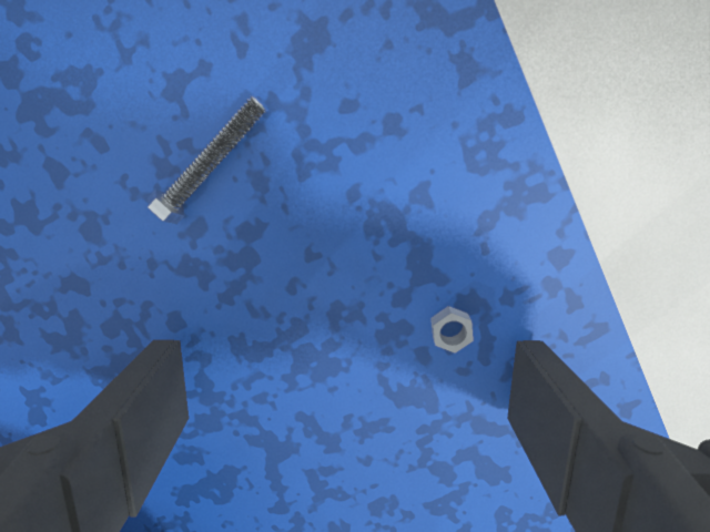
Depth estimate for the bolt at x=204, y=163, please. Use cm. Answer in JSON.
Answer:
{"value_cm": 10.8}
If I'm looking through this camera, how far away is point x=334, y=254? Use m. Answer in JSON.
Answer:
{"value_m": 0.120}
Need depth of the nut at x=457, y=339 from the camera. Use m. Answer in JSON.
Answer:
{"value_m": 0.123}
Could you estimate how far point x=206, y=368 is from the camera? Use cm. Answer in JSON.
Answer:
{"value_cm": 13.0}
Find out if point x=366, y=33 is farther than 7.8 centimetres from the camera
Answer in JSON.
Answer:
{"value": true}
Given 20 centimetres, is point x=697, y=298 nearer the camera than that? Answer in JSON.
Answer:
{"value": true}
